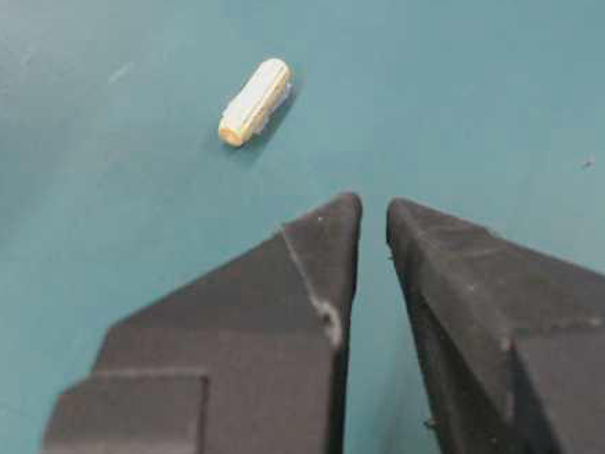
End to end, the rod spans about 2.5 centimetres.
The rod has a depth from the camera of 21.8 centimetres.
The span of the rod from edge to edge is 1.1 centimetres.
